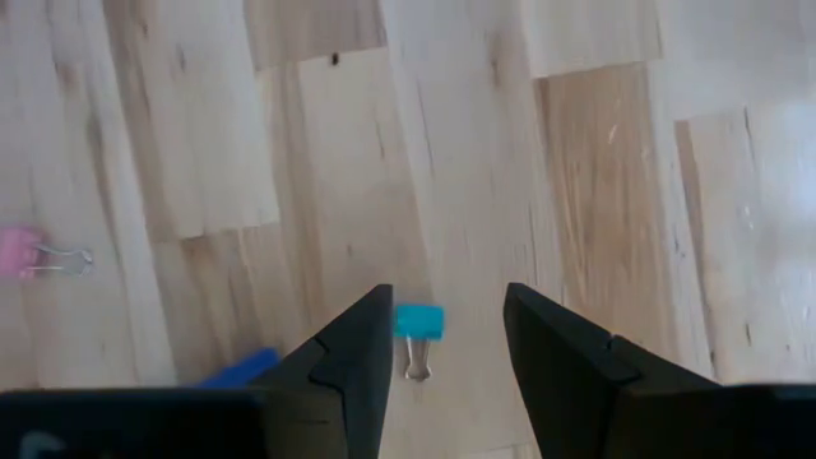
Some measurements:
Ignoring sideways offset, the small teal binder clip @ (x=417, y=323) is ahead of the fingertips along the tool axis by 1.8 cm.
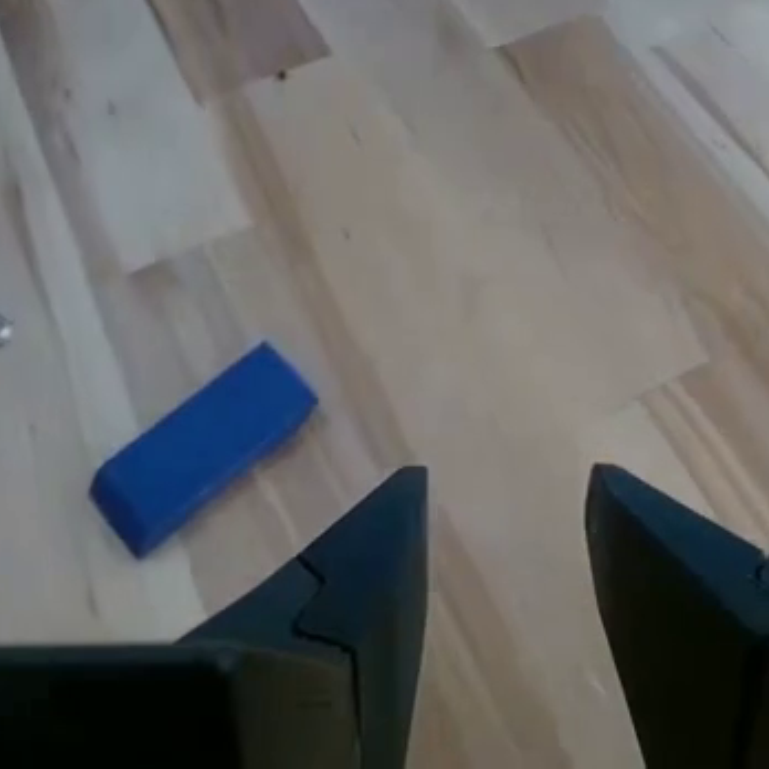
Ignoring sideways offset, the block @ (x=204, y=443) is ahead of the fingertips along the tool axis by 4.2 cm.
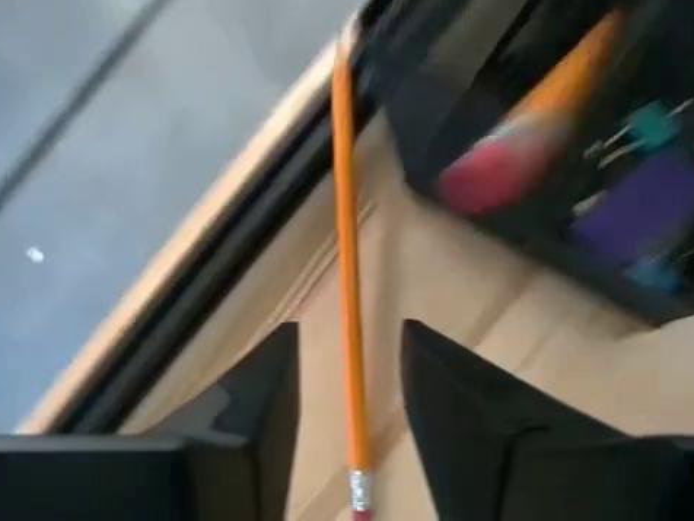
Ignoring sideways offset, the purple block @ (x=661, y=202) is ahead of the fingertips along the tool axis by 6.0 cm.
